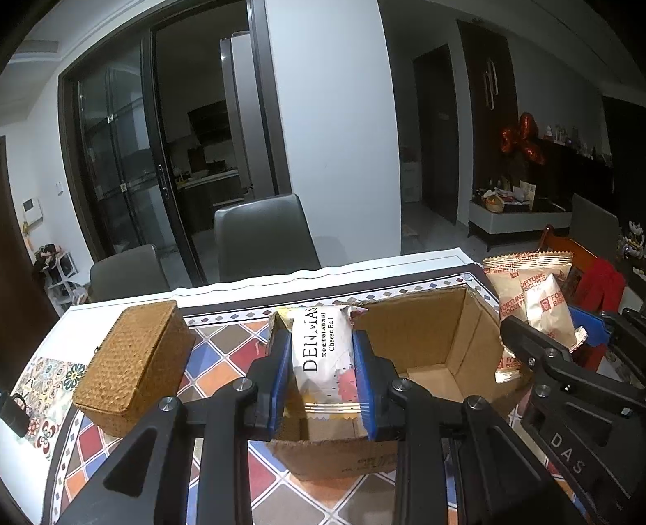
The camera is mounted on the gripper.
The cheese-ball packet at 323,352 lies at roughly 0.11 m from the camera.
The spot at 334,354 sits 0.11 m from the camera.
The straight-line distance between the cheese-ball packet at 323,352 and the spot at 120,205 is 1.86 m.
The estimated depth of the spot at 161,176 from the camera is 1.22 m.
